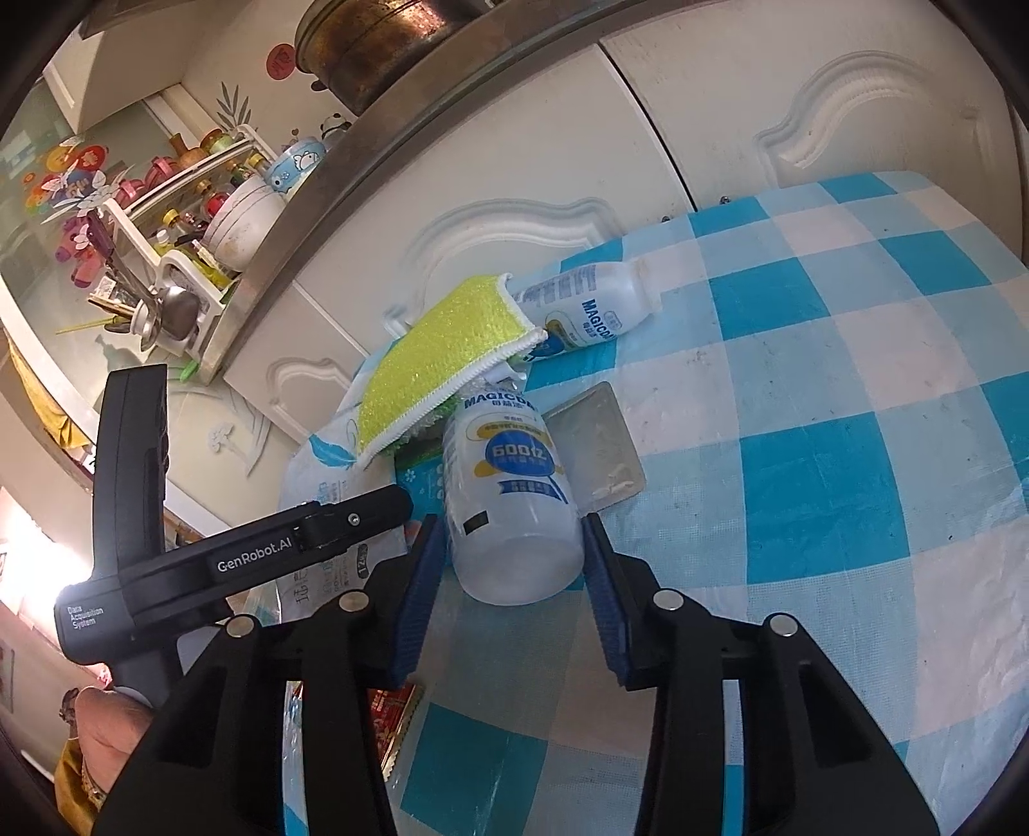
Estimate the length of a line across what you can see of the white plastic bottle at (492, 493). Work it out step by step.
True size ≈ 3.7 cm
Edge pixels: (445, 500), (568, 483)
Size in the image = sqrt((568 - 445)^2 + (500 - 483)^2) = 124 px
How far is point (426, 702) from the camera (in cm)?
12.9
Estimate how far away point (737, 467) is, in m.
0.123
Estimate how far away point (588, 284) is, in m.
0.183
